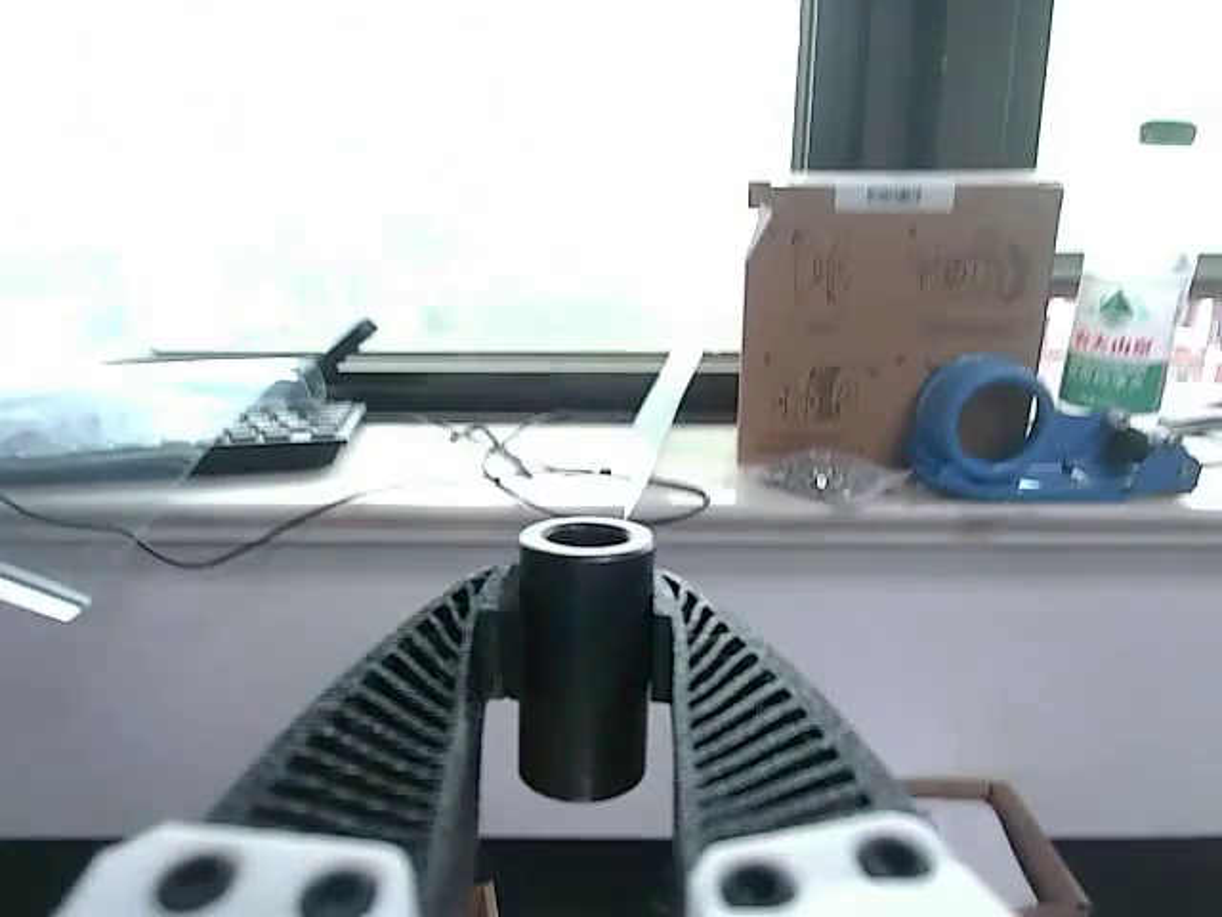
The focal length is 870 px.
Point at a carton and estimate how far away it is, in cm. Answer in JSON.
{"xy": [898, 316], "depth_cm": 50.0}
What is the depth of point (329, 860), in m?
0.07
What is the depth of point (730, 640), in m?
0.11
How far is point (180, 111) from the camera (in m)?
0.72
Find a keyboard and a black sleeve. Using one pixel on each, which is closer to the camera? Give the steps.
Keyboard: at (275, 428), depth ≈ 54.4 cm
Black sleeve: at (585, 667), depth ≈ 12.5 cm
Compare the depths: 12.5 < 54.4
Closer to the camera: black sleeve
